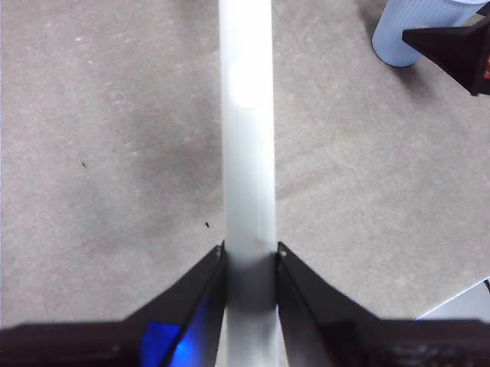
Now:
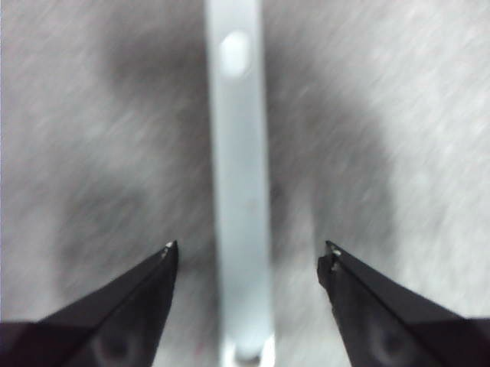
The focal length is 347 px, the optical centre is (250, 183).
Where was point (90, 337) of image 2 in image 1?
on the gripper
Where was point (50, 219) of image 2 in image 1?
[178, 178]
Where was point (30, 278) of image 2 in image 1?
[177, 202]
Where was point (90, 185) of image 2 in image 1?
[189, 161]
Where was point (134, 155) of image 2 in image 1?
[201, 146]
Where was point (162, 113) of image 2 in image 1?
[207, 127]
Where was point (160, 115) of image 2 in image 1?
[206, 128]
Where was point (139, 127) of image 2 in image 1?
[200, 135]
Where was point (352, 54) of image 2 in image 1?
[276, 82]
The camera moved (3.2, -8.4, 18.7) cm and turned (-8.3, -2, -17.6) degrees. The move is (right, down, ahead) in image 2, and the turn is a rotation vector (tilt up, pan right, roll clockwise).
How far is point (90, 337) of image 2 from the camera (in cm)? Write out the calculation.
In image 1: it moves with the camera, so can't triangulate
Depth ≈ 7.4 cm
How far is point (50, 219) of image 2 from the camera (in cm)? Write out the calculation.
In image 1: (178, 178)
Lens distortion: small
Corrected for the turn = (178, 178) rotated by (8.3, 2, 17.6) degrees = (202, 108)
Disparity in x = 202 − 50 = 152 px
Pixels from centre = 202 − 250 = -48 px
Depth = (focal length × move right − pixels from centre × move ahead) / disparity = (347 × 3.2 − (-48) × 18.7) / 152 = (1110.4 − (-897.6)) / 152 = 2008 / 152 = 13.2 cm
